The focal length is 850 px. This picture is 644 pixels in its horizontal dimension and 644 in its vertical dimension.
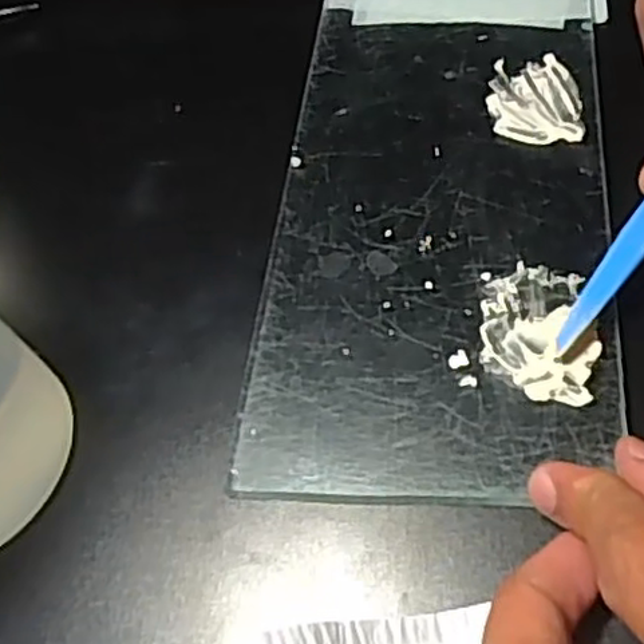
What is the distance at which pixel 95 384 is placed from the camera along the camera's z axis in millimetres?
259

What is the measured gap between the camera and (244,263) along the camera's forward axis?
0.266 meters

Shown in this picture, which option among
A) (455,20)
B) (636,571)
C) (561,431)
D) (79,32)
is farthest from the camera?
(79,32)

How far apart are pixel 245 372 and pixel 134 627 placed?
0.066 m

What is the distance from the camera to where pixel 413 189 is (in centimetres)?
26.4

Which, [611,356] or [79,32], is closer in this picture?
[611,356]

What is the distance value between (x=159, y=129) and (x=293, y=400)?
0.410 feet

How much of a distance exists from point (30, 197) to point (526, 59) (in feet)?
0.594

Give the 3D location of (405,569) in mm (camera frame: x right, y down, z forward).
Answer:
(20, 57, 213)

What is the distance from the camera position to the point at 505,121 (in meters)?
0.269

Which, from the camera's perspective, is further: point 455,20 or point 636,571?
point 455,20

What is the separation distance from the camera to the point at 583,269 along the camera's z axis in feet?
0.771

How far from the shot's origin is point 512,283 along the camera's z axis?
239 millimetres

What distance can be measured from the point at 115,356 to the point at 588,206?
0.483ft

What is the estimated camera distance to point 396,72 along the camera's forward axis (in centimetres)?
29.0

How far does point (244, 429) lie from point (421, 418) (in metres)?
0.048

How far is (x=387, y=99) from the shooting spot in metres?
0.285

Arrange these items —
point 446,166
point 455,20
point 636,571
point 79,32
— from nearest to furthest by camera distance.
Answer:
point 636,571 < point 446,166 < point 455,20 < point 79,32

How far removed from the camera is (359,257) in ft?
0.836

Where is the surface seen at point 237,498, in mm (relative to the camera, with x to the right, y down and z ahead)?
(-20, 43, 230)

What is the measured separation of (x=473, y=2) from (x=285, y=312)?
0.469ft

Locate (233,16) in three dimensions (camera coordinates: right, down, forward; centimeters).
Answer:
(-3.6, -12.3, 33.2)

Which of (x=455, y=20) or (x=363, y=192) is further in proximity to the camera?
(x=455, y=20)
